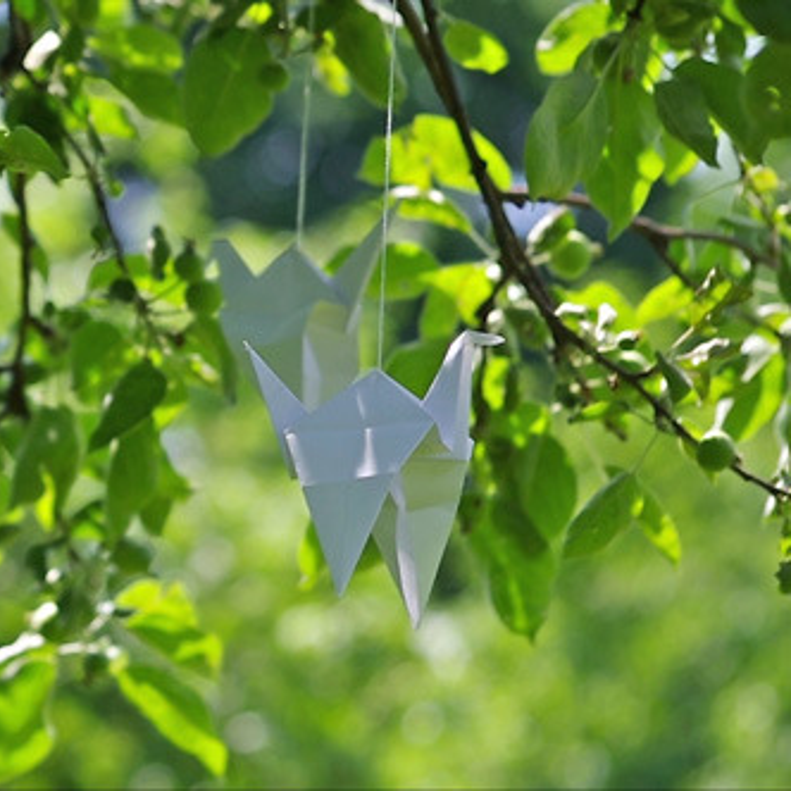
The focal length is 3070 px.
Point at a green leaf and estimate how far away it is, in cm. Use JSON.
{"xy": [625, 156], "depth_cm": 115.8}
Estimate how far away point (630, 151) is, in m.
1.16
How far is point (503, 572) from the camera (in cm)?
125.3
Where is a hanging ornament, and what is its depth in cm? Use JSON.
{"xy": [382, 465], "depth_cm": 95.1}
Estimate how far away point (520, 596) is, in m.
1.25
